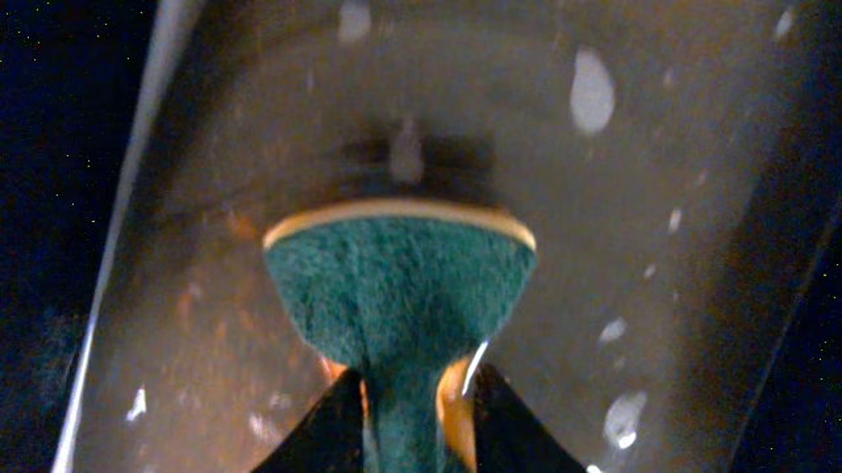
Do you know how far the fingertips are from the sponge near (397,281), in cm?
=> 2.7 centimetres
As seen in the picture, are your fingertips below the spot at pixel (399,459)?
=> no
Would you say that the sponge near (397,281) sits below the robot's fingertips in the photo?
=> no
